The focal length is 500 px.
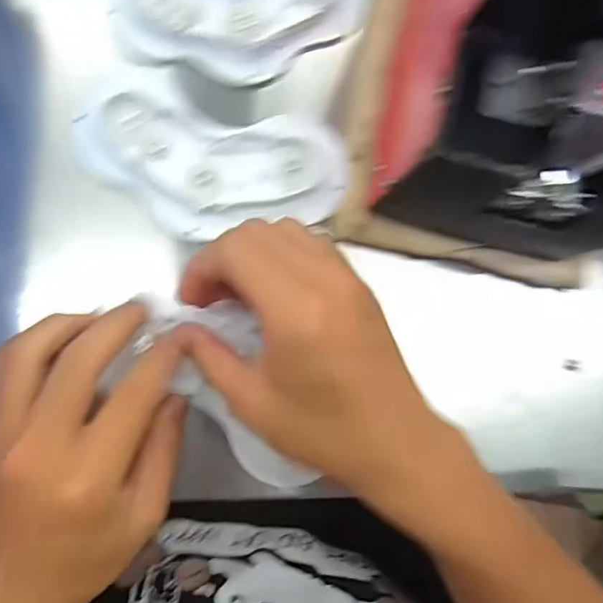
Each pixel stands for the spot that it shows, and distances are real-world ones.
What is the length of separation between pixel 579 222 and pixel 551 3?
97 millimetres

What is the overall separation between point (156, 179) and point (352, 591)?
26.8cm

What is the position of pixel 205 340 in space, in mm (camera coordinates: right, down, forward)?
(-48, 20, 245)

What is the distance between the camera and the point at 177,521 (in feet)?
0.97

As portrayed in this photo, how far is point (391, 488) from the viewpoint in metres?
0.23

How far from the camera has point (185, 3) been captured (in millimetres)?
298

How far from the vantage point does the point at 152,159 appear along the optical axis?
0.899 ft

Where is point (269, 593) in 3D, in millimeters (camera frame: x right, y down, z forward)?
(-19, 177, 290)

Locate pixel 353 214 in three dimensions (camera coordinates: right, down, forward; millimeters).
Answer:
(27, -48, 298)

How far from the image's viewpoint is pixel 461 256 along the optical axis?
1.016ft

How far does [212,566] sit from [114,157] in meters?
0.25

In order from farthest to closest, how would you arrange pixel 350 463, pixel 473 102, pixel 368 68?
pixel 368 68 > pixel 473 102 > pixel 350 463

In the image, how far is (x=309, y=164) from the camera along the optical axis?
289mm

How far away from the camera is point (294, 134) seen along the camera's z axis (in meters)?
0.29

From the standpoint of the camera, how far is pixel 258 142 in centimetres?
28.5

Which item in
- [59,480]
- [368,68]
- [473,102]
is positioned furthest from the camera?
[368,68]

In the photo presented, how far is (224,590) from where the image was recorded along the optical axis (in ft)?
0.92

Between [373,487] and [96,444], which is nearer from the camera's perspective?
[96,444]

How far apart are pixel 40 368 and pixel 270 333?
10.6 cm

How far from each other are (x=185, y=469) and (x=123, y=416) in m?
0.10

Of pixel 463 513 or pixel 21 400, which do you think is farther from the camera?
pixel 463 513

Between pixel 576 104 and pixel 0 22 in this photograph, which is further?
pixel 0 22

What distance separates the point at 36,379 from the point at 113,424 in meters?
0.04
